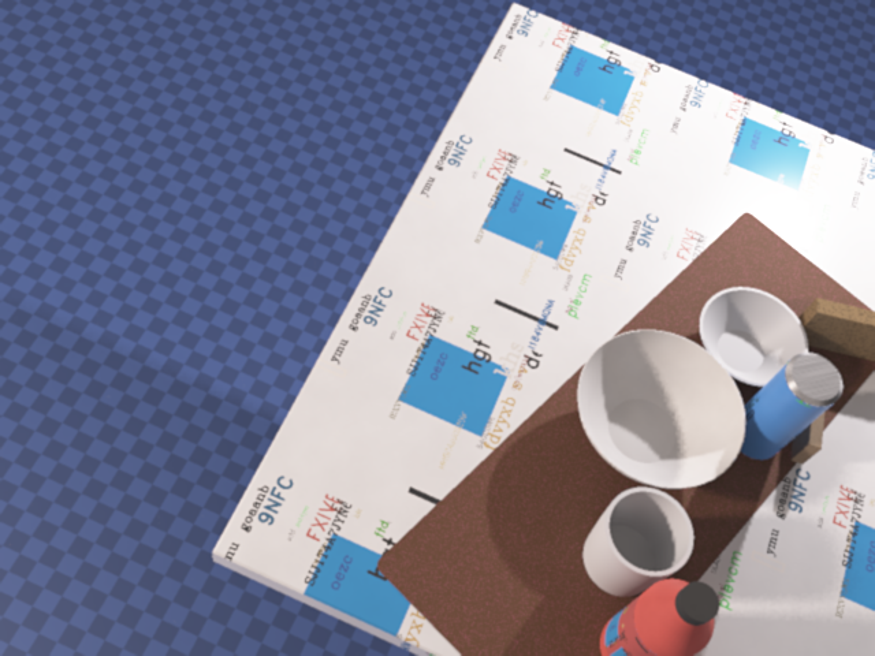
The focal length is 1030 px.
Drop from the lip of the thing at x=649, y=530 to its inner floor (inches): 3.1 inches
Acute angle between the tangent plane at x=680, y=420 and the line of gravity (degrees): 49 deg
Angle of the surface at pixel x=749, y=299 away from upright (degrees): 38 deg
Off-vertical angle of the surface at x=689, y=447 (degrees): 46 deg
